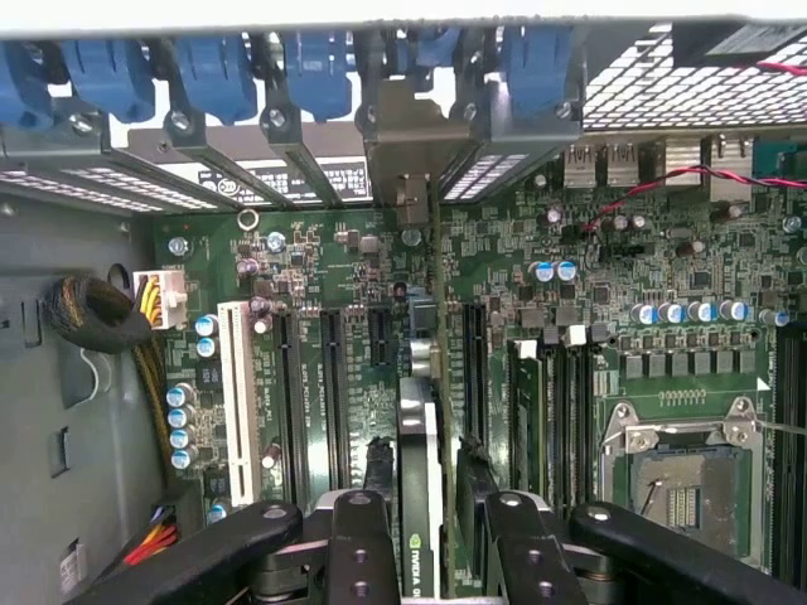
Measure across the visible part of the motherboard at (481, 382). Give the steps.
Physical size ≈ 27.1 cm
Edge pixels: (176, 406), (780, 360)
Size in the image = √((780 - 176)² + (406 - 360)²) = 606 px
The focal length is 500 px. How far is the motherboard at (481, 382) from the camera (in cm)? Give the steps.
Depth = focal length · physical size / size in the image = 500 · 27.1 / 606 = 22.4 cm
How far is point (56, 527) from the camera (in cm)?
15.5
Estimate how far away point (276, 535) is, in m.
0.091
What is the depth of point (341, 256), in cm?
21.5
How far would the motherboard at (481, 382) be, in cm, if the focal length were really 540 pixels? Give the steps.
Depth = focal length · physical size / size in the image = 540 · 27.1 / 606 = 24.1 cm
